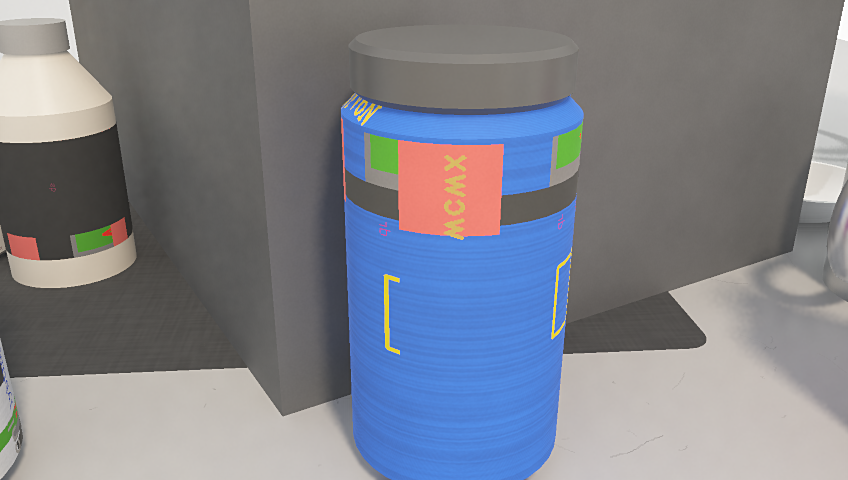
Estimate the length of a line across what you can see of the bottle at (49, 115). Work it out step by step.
Physical size ≈ 12.7 cm
Edge pixels: (34, 18), (75, 285)
Apparent size = √((75 − 34)² + (285 − 18)²) = 270 px
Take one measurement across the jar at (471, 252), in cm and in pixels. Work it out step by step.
Physical size ≈ 6.6 cm
Edge pixels: (346, 252), (571, 252)
Apparent size = 571 − 346 = 225 px
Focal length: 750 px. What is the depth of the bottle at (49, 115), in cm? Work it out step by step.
Depth = focal length × physical size ÷ apparent size = 750 × 12.7 ÷ 270 = 35.3 cm
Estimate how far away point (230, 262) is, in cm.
29.8
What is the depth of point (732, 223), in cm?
38.2
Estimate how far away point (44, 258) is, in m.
0.37
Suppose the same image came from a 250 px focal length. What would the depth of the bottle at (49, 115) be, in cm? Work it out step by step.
Depth = focal length × physical size ÷ apparent size = 250 × 12.7 ÷ 270 = 11.8 cm
